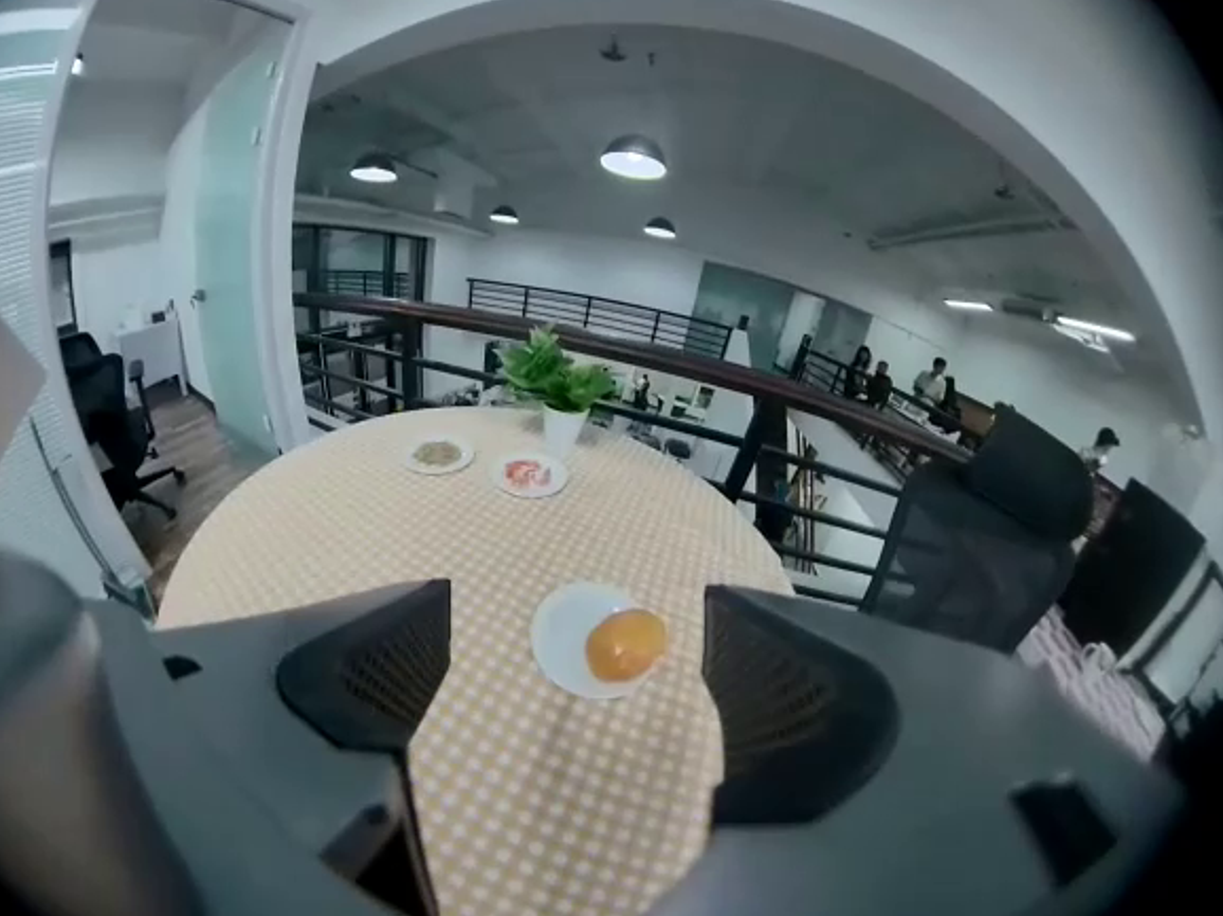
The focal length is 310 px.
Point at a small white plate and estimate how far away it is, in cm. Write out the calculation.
Location: (546, 462)
Edge pixels: (491, 475), (568, 475)
Apparent span = 568 − 491 = 77 px
Real span ≈ 15.1 cm
Depth = focal length × real span / apparent span = 310 × 15.1 / 77 = 60.8 cm
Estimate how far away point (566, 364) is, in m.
0.63
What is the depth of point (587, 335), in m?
0.99
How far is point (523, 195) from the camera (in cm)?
565.6
